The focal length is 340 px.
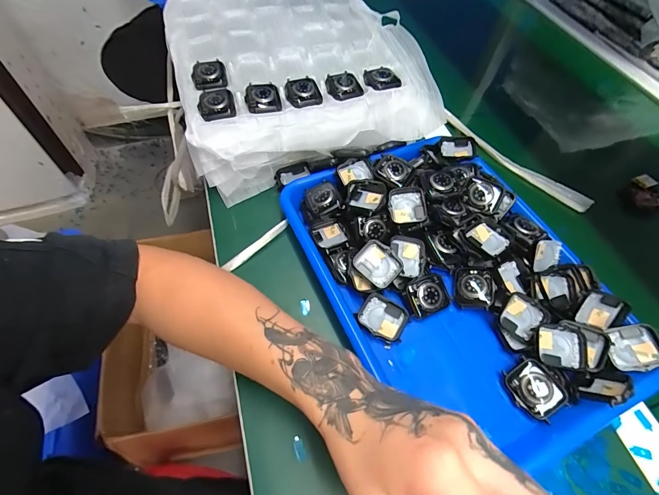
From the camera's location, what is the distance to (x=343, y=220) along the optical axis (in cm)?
38.9

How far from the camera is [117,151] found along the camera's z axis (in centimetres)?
146.5

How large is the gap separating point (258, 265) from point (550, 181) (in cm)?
38.2

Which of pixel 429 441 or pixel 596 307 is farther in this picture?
pixel 596 307

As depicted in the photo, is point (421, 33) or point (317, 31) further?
point (421, 33)

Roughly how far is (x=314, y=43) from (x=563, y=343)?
442 mm

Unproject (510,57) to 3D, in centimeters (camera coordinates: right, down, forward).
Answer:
(45.2, -47.4, 85.8)

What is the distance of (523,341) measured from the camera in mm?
320

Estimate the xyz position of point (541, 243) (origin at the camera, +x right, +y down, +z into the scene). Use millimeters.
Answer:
(207, -4, 336)

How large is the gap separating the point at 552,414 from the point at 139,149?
5.460 ft

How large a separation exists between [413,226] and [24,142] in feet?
4.210

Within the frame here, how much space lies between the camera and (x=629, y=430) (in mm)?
292

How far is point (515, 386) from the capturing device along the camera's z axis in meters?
0.294

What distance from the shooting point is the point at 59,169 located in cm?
116.1

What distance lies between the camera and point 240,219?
398mm

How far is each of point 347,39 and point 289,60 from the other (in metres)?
0.091

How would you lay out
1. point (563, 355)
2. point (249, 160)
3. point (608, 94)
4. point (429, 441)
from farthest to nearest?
point (608, 94) → point (249, 160) → point (563, 355) → point (429, 441)

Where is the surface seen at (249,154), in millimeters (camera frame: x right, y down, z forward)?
(-87, -102, 376)

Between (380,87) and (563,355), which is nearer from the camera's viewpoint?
(563,355)

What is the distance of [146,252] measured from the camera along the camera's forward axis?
1.023ft

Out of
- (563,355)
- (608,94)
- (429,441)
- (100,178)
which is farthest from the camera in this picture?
(100,178)

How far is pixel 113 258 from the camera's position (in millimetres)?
280

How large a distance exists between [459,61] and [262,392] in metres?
0.938
